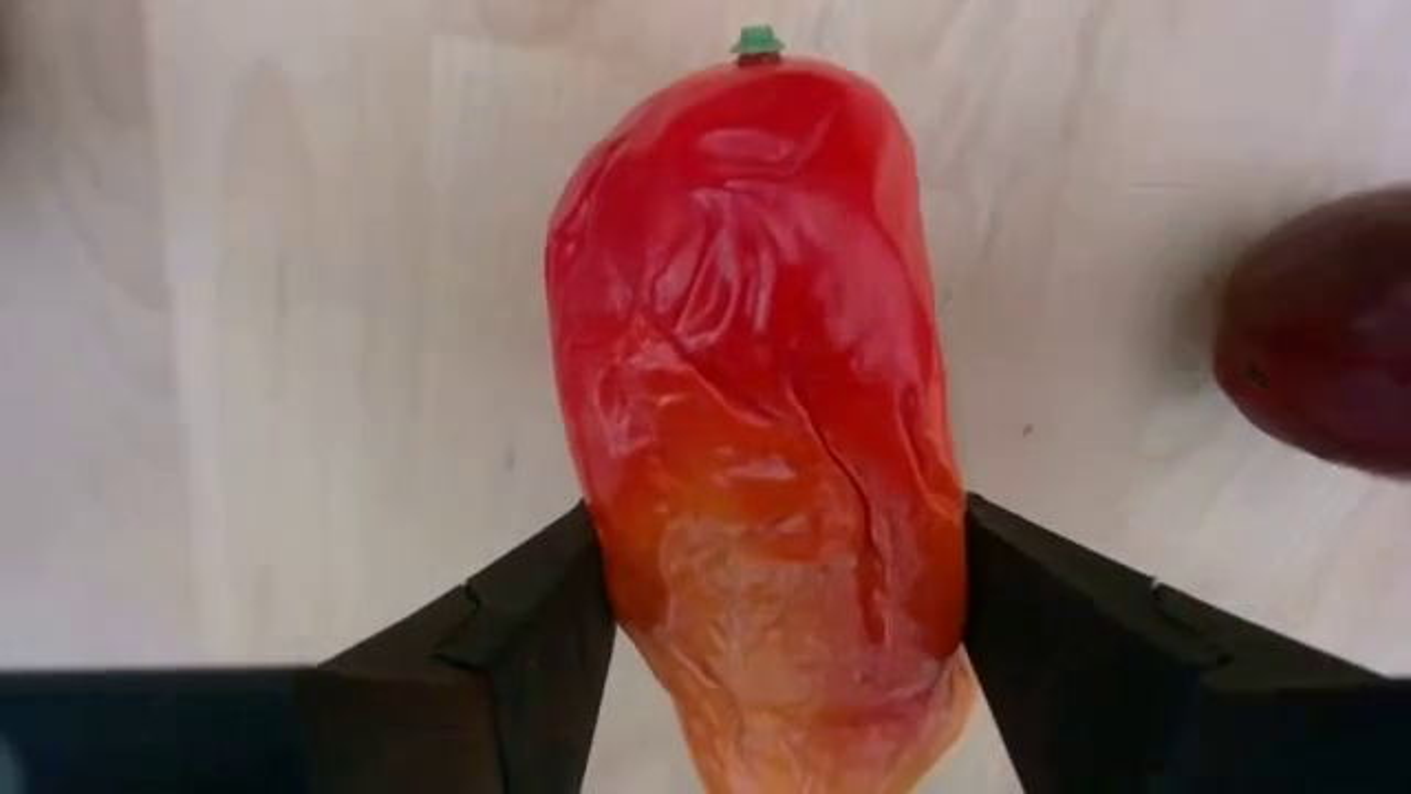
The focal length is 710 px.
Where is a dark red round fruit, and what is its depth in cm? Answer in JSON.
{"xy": [1315, 316], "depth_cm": 9.9}
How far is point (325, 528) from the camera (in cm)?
14.6
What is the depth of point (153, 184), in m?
0.122
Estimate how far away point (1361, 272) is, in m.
0.097
